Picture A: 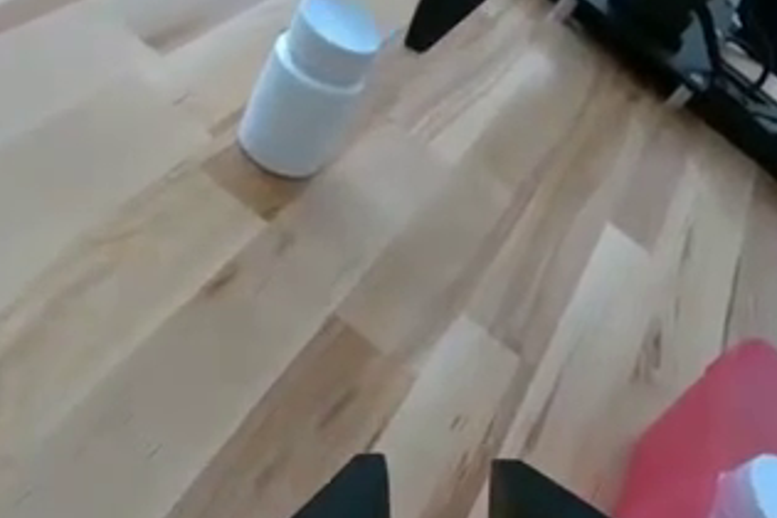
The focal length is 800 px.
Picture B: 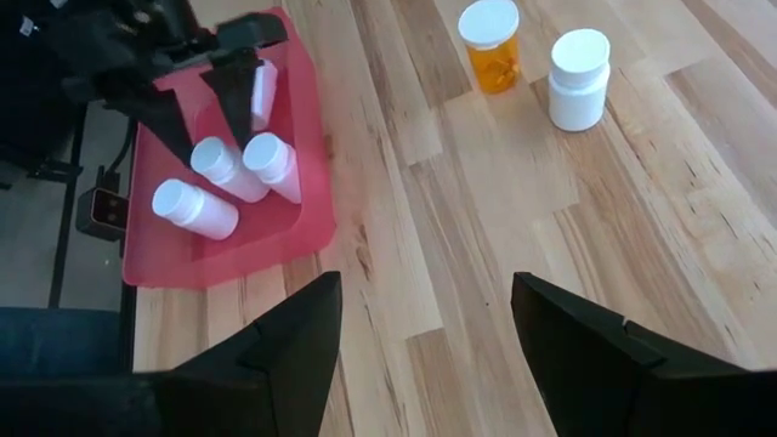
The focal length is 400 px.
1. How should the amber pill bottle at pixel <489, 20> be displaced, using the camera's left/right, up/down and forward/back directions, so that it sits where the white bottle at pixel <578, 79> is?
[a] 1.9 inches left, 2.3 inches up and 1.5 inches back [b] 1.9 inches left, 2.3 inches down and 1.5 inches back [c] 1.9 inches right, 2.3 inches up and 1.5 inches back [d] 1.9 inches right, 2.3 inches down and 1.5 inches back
d
